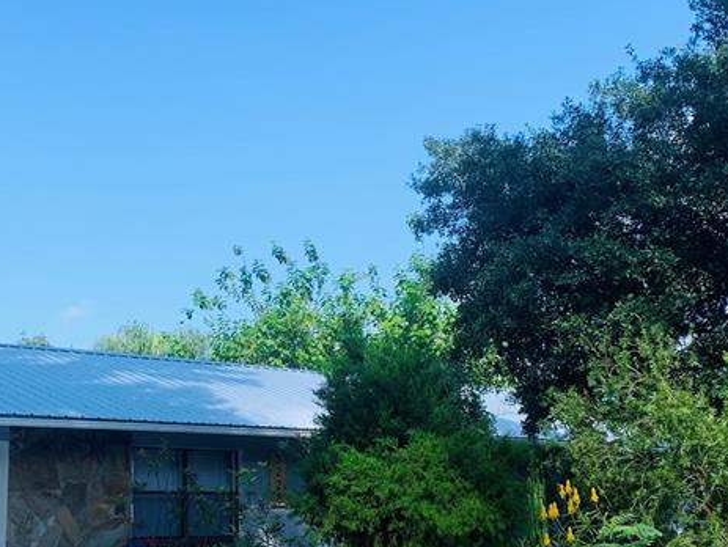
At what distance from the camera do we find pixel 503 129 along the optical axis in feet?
43.4

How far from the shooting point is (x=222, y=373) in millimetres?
18598

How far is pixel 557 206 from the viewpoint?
12.6m

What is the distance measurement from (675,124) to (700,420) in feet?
17.6

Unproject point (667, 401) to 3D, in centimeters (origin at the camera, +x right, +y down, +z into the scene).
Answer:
(207, 89, 770)

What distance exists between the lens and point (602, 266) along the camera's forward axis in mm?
11523

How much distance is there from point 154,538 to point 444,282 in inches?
195

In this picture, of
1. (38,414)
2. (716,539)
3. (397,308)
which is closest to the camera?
(716,539)

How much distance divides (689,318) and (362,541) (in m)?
4.20

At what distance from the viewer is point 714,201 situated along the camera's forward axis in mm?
11253

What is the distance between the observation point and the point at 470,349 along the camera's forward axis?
12.9 metres

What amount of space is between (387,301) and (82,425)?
791 inches

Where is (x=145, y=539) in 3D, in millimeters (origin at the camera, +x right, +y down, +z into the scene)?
(-2788, 3400, 13838)

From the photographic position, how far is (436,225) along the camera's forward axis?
13.9 meters

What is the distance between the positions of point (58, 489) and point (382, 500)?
16.5 feet

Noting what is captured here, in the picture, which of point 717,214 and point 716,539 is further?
point 717,214

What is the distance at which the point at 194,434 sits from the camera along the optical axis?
1414 cm

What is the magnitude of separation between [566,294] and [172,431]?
16.7 feet

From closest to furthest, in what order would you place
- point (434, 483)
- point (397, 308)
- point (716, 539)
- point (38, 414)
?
1. point (716, 539)
2. point (434, 483)
3. point (38, 414)
4. point (397, 308)

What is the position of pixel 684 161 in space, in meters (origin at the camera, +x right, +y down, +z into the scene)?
(3.32, -1.16, 11.80)

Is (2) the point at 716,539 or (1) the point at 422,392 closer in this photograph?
(2) the point at 716,539

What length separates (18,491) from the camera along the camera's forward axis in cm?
1297

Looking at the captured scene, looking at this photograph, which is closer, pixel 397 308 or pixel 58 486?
pixel 58 486
